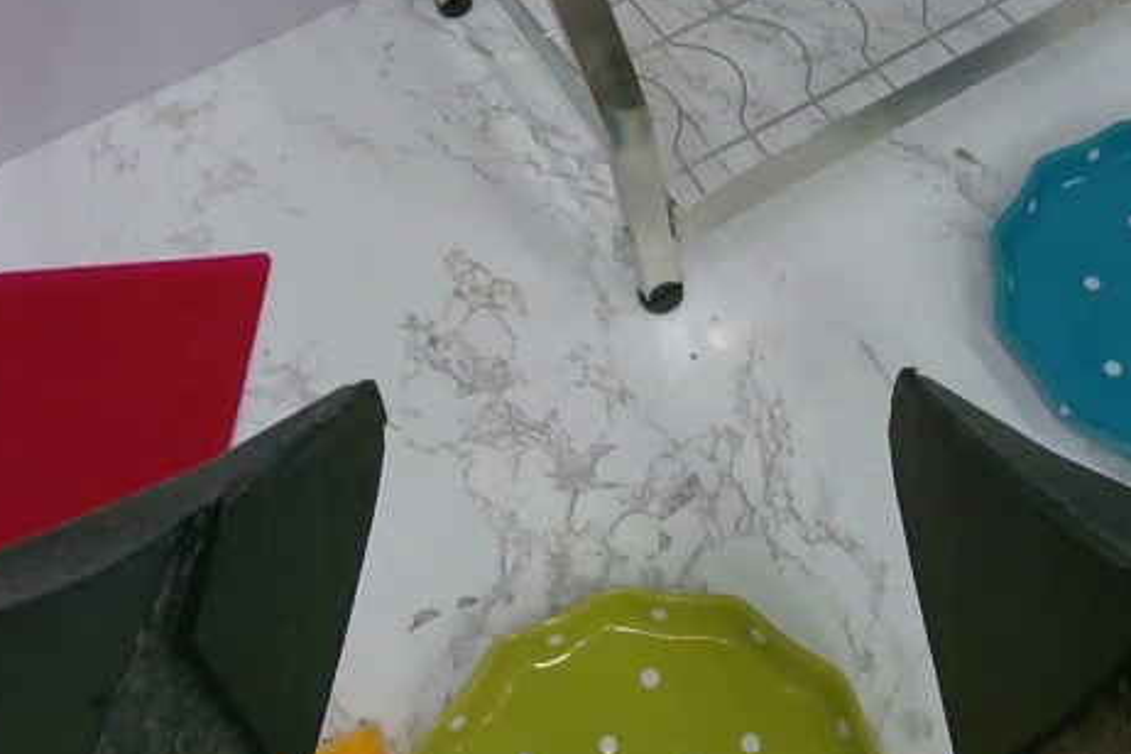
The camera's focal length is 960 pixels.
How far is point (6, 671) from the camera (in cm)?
6.1
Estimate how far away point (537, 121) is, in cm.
56.1
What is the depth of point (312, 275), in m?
0.524
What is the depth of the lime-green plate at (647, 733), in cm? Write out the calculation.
Real size ≈ 17.1 cm
Edge pixels: (434, 729), (870, 729)
Apparent size = 870 - 434 = 436 px
Depth = focal length · real size / apparent size = 960 · 17.1 / 436 = 37.7 cm
